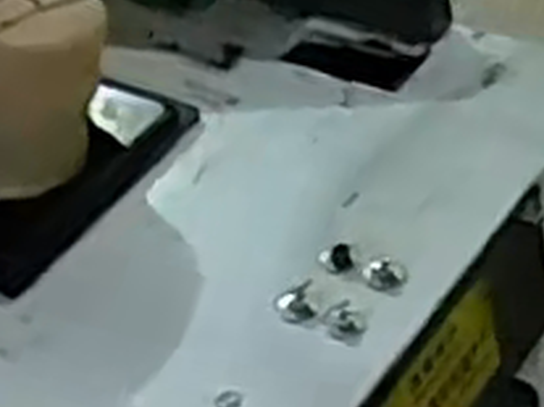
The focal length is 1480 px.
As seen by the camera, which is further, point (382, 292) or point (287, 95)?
point (287, 95)

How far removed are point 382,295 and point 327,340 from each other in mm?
35

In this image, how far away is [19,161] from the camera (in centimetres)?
72.6

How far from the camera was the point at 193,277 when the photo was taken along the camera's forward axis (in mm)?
697

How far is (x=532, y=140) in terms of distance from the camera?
29.46 inches

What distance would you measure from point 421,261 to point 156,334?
12.7 centimetres

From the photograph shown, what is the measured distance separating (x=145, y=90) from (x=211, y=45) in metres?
0.05

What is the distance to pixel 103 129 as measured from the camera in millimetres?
765

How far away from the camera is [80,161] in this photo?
29.17 inches

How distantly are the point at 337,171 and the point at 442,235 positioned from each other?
0.07 meters

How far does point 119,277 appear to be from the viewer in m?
0.70

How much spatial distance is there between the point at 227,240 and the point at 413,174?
0.322 ft

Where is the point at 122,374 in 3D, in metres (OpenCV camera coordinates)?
(-0.066, 0.076, 0.654)

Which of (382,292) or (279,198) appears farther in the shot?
(279,198)

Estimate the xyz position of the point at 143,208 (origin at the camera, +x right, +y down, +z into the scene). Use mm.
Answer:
(-63, 3, 727)

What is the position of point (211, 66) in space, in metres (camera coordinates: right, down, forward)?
(-0.034, -0.076, 0.821)

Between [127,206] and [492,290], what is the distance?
0.18 m

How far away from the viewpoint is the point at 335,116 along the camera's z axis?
77.1cm

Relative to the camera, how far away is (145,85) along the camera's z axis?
81.6cm

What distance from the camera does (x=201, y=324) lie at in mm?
671
